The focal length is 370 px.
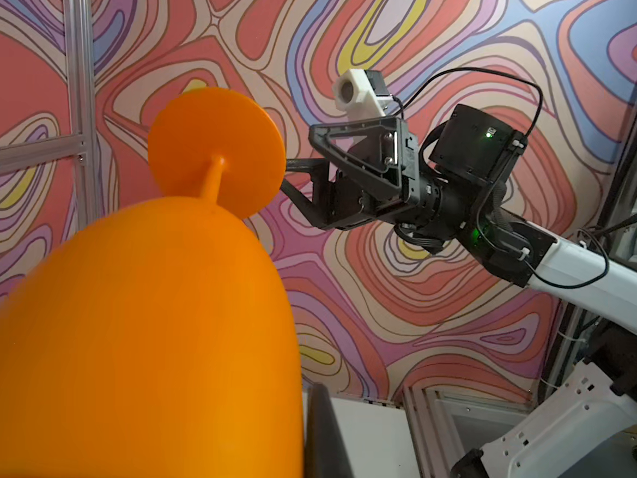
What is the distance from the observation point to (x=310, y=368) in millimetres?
872

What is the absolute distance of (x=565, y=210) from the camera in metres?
0.73

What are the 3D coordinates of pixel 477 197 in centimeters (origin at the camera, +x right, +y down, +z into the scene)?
(15.8, -4.1, 38.0)

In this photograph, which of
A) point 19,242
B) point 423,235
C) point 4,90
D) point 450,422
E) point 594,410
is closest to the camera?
point 423,235

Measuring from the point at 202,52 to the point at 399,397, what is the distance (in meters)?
0.81

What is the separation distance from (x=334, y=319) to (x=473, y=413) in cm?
35.1

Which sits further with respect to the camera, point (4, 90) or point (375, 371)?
point (375, 371)

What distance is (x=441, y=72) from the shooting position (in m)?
0.63

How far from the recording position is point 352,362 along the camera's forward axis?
0.86 meters

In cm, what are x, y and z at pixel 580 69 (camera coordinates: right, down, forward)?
(44.3, -27.3, 63.8)

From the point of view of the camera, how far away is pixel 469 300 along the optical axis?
0.80 meters

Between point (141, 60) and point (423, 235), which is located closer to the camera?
point (423, 235)

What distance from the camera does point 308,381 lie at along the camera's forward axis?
89.5cm

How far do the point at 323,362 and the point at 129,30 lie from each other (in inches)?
29.97

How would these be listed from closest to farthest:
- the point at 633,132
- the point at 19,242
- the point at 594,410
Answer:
the point at 594,410 → the point at 19,242 → the point at 633,132

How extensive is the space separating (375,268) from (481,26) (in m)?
0.45

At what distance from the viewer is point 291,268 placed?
784mm

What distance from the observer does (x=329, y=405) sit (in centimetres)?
9.3

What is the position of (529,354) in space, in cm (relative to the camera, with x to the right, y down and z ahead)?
(45.0, 22.8, 85.3)

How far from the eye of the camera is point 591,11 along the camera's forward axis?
1.983 ft

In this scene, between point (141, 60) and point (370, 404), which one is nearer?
point (141, 60)

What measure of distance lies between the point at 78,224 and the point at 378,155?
0.73 m

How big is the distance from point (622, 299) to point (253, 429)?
1.634ft
